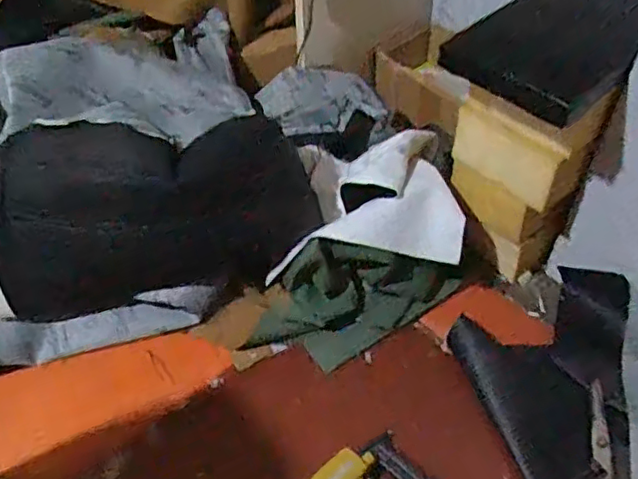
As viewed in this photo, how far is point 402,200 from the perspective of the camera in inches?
32.00

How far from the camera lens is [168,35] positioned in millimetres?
1125

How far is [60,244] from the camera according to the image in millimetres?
798

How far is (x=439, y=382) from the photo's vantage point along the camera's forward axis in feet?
2.597

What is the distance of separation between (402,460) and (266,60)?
65.6 cm

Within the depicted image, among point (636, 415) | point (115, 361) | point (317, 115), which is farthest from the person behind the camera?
point (317, 115)

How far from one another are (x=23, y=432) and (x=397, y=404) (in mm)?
458

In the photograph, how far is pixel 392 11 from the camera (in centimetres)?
98.7

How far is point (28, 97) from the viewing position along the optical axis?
2.901 feet

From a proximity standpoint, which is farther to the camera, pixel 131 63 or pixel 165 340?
pixel 131 63

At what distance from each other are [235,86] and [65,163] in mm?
322

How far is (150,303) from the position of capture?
2.759 feet

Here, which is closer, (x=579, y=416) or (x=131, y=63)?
(x=579, y=416)

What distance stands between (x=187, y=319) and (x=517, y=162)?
0.471 m

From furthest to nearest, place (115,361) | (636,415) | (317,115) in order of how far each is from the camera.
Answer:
(317,115) → (115,361) → (636,415)

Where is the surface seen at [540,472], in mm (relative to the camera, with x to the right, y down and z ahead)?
(254, 268, 723)

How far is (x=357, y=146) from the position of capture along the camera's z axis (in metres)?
0.920

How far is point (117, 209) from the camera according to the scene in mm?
805

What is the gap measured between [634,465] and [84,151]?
74.6 cm

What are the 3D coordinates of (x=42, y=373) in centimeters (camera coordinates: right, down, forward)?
(-36.0, 17.4, 79.9)

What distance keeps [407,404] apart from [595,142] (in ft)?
1.261

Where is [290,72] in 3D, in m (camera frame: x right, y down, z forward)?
(-0.043, -0.252, 0.957)

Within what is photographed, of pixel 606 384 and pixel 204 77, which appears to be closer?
pixel 606 384
